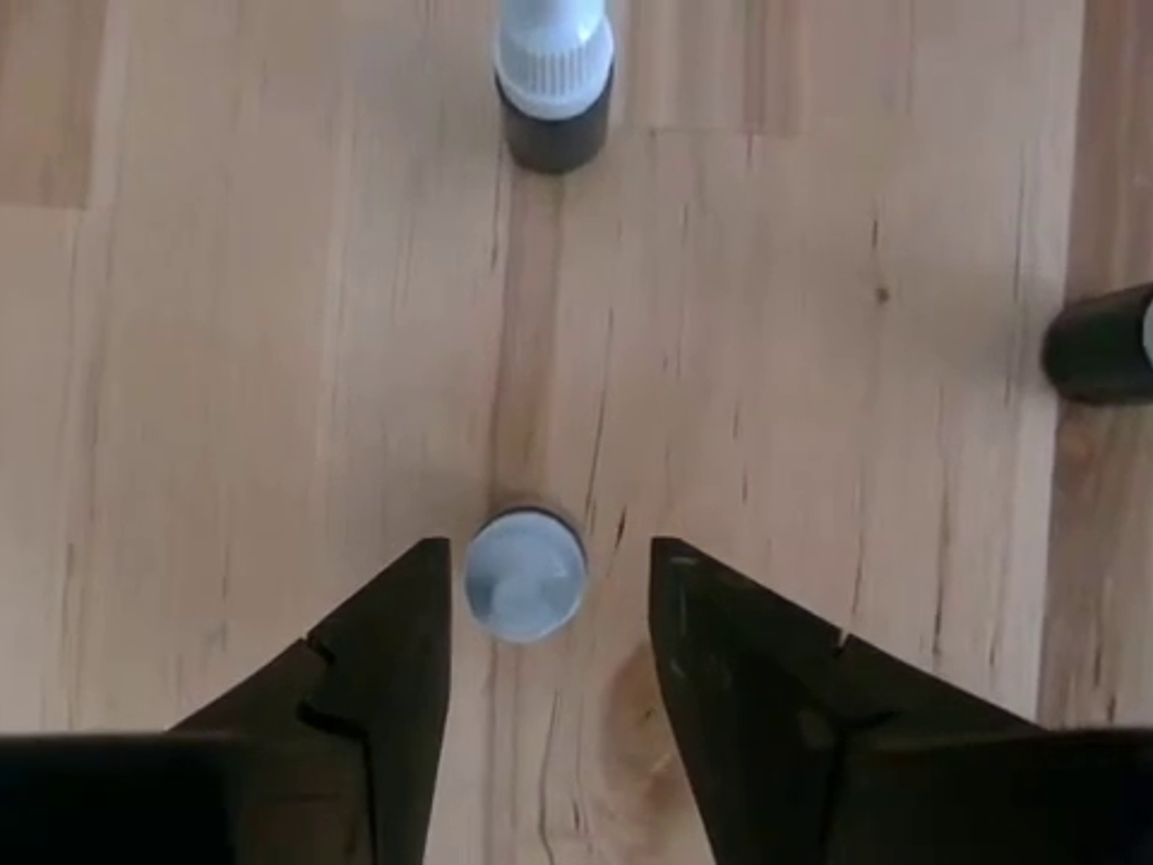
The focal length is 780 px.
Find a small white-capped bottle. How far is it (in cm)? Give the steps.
Pixel: (522, 577)
Edges: (464, 575), (587, 575)
Size in the image = 587 - 464 = 123 px
Physical size ≈ 1.7 cm
Depth = focal length × physical size / size in the image = 780 × 1.7 / 123 = 10.8 cm
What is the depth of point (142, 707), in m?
0.15
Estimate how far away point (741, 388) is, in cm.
13.9
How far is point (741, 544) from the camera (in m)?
0.14
